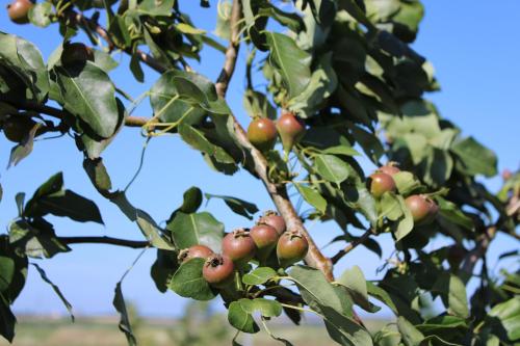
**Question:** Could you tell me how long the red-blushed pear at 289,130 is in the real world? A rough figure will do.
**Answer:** Taking its longest dimension, the red-blushed pear at 289,130 measures about 41 mm.

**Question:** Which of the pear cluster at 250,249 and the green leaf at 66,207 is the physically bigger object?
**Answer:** The larger object between the pear cluster at 250,249 and the green leaf at 66,207 turns out to be the pear cluster.

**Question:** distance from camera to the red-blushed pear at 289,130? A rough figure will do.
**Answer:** The range from the camera to the red-blushed pear at 289,130 is 1015 mm.

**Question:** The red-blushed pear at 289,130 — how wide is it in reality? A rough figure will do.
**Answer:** The real-world width of the red-blushed pear at 289,130 is close to 27 mm.

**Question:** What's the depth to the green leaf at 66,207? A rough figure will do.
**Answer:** The distance from the camera to the green leaf at 66,207 is 1008 mm.

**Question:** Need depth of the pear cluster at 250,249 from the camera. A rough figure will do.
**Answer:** The camera depth at the pear cluster at 250,249 is 881 mm.

